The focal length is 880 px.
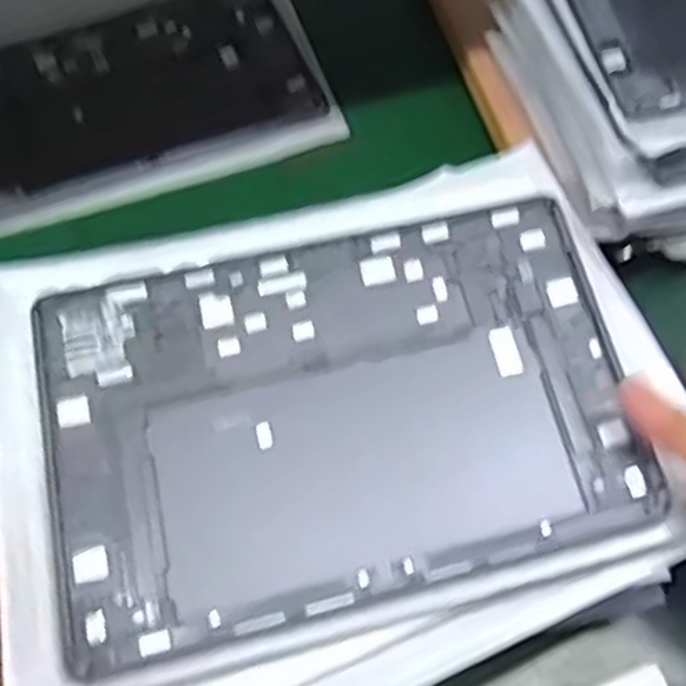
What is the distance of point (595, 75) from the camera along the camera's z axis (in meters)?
0.471

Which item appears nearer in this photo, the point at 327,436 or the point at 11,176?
the point at 327,436

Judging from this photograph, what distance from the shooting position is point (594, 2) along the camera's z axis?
0.494 metres

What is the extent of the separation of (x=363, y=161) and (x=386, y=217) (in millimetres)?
175

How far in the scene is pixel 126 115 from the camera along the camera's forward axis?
2.115 feet

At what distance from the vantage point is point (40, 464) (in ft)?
1.287

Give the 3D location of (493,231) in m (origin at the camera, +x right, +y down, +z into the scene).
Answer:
(0.076, -0.056, 0.435)

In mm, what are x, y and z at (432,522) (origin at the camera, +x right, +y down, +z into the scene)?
(40, 77, 385)

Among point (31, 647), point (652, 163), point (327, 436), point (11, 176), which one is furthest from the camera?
point (11, 176)

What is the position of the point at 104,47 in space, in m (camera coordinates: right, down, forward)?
(-0.180, -0.227, 0.683)

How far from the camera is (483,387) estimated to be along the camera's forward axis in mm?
407

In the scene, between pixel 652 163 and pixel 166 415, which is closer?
pixel 166 415

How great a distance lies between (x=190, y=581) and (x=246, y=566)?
0.076 ft

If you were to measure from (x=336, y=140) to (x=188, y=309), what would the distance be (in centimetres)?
23.8

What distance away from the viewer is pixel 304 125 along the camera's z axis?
620mm

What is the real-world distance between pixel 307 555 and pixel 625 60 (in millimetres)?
319

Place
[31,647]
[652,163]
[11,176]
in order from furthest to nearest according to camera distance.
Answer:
[11,176]
[652,163]
[31,647]

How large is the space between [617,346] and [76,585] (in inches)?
10.13

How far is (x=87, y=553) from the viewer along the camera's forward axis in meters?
0.379

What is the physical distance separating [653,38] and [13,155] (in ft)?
1.421

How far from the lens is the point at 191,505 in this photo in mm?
388

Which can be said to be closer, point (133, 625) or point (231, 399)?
point (133, 625)

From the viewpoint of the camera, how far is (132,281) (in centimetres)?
42.5
